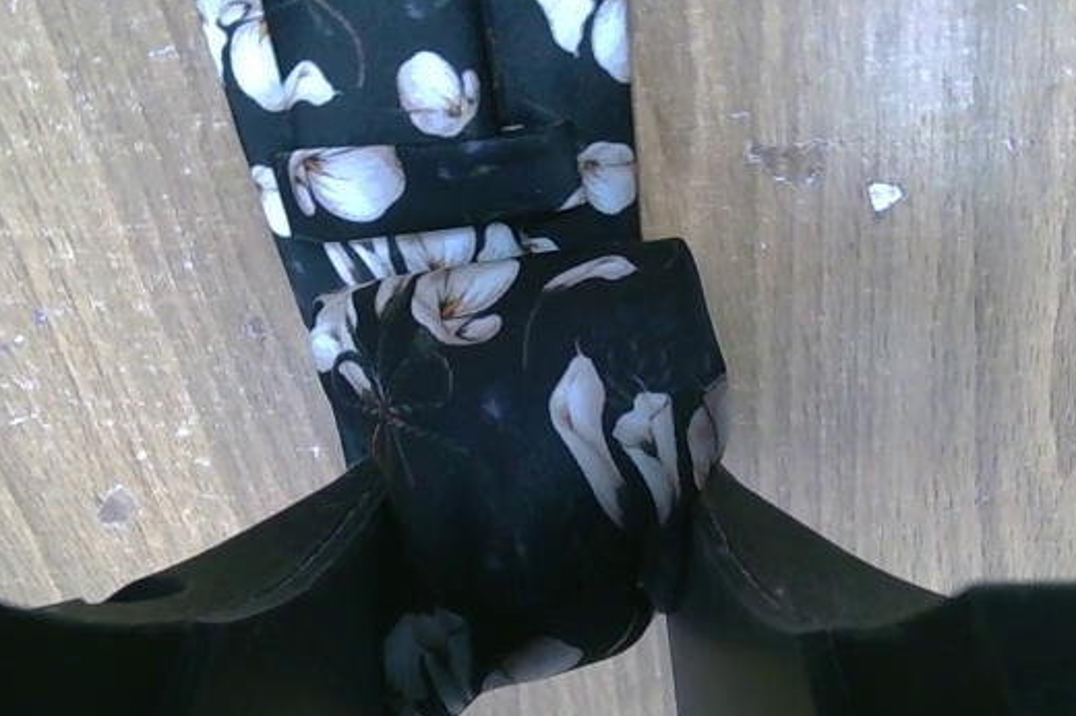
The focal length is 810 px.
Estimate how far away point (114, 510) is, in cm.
17.2
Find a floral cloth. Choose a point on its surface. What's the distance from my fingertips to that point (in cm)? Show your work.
Where the fingertips would meet: pixel (547, 437), depth ≈ 14.9 cm
Floral cloth: pixel (414, 9), depth ≈ 11.3 cm
Ahead = object depth − fingertip depth = 11.3 − 14.9 = -3.6 cm
Right of the fingertips ≈ -1.7 cm
Down from the fingertips ≈ -6.4 cm
Total distance = √(ahead² + right² + down²) = √((-3.6)² + (-1.7)² + (-6.4)²) = 7.5 cm
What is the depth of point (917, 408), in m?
0.146
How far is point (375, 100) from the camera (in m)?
0.118
